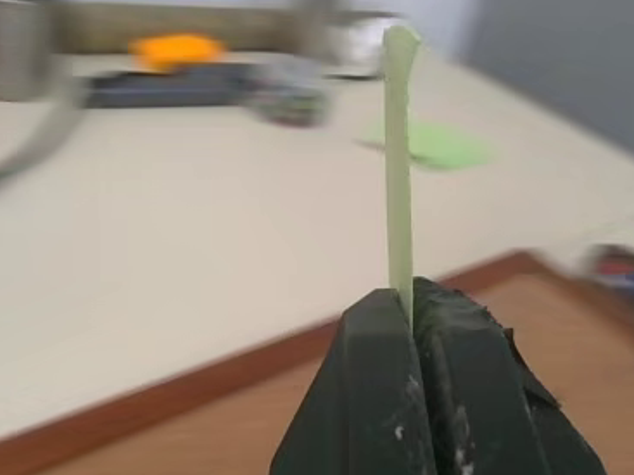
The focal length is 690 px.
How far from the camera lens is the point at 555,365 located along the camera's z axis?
0.32 meters

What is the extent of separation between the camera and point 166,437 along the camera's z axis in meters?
0.24

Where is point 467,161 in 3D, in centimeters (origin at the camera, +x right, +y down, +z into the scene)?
(12.3, -6.2, 55.3)

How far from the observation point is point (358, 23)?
72.3 cm

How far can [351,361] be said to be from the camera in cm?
7.2

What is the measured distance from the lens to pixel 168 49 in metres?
0.57

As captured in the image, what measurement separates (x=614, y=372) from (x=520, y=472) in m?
0.30

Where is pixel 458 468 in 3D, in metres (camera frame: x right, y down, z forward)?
(0.013, 0.021, 0.059)

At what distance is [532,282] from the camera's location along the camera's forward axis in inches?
15.02

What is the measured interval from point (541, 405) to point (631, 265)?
0.41 meters

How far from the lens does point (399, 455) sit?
0.197ft

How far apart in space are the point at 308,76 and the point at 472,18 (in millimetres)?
434

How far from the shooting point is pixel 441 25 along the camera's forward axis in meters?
0.87

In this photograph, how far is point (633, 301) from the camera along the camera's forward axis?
395 mm

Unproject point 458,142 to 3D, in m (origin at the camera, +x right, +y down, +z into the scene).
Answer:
(0.122, -0.082, 0.584)

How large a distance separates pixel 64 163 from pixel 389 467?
0.40 m
